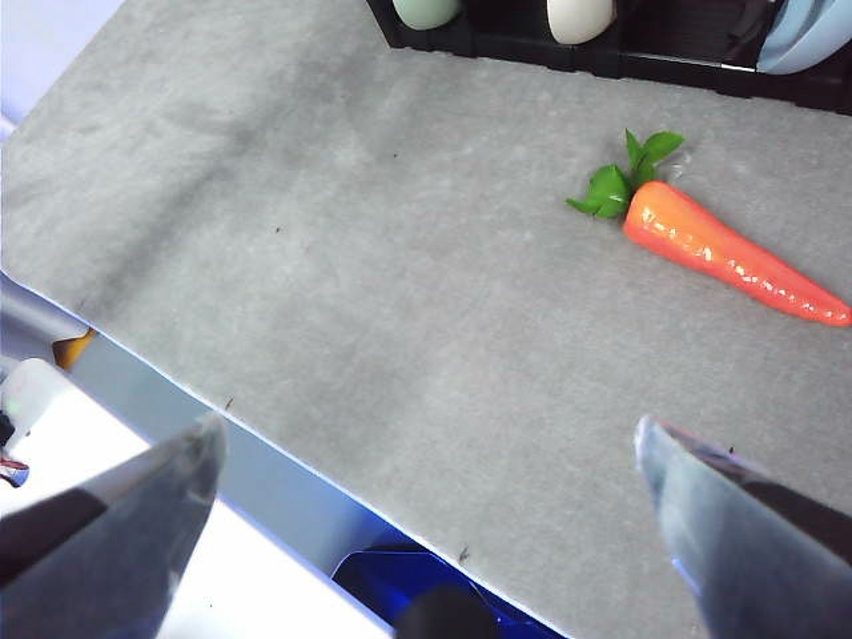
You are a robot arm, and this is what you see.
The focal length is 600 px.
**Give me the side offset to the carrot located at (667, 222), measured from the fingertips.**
142 mm to the right

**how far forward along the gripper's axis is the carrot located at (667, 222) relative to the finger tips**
250 mm

